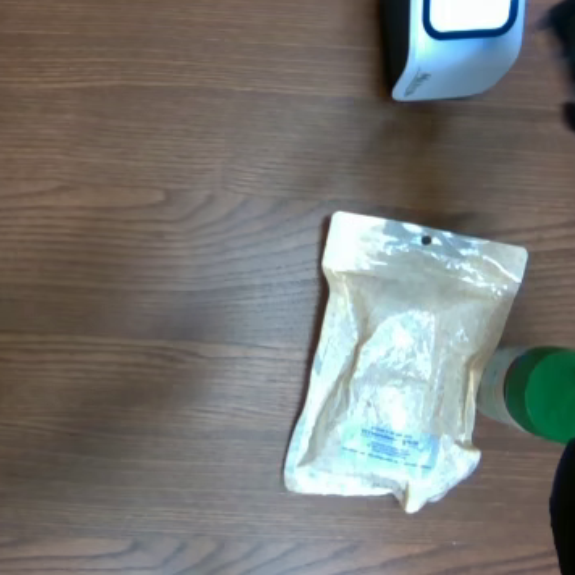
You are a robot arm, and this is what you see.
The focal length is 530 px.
In the real world, how long is the packet near [423, 281]?
~215 mm
From this photo, how wide is the packet near [423, 281]?
~131 mm
What's the z-distance of the packet near [423, 281] from the camera?
~419 mm
Please tell me the depth of the green-lidded jar near [545, 394] as seen from the camera.
~360 mm
